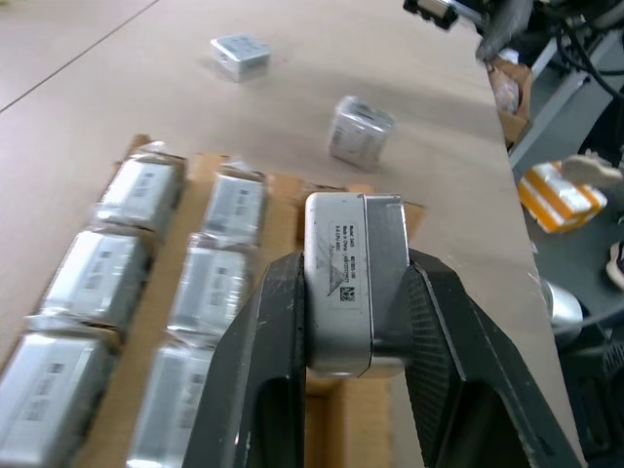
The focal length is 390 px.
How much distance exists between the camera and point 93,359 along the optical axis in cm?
12.4

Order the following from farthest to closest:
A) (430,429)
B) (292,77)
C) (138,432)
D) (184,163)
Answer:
(292,77) > (184,163) > (138,432) > (430,429)

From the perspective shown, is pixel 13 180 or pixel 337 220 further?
pixel 13 180

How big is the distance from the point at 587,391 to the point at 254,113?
13.77 inches

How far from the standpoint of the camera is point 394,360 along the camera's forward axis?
0.077 m

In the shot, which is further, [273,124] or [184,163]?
[273,124]

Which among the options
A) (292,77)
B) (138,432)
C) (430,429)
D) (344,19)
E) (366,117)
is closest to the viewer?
(430,429)

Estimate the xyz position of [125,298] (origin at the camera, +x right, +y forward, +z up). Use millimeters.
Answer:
(-70, 143, -24)

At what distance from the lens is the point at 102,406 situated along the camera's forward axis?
0.124 meters

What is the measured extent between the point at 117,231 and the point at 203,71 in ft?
0.635

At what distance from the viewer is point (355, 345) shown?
0.252 feet

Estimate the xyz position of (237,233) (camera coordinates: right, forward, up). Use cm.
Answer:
(-3.2, 16.3, 0.0)

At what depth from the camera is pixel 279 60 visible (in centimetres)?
33.8

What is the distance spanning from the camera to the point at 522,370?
2.37 inches

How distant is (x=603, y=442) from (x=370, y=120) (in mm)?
301

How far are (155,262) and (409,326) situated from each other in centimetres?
11.7

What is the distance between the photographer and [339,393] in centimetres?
13.8

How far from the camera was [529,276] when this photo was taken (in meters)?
0.243

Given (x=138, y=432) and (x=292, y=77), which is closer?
(x=138, y=432)

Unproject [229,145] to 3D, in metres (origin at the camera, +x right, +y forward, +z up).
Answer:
(-0.056, 0.255, 0.059)

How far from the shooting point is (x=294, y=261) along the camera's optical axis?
0.284 feet

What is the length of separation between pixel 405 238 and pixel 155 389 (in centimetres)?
8.9

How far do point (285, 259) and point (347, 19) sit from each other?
41.4 centimetres
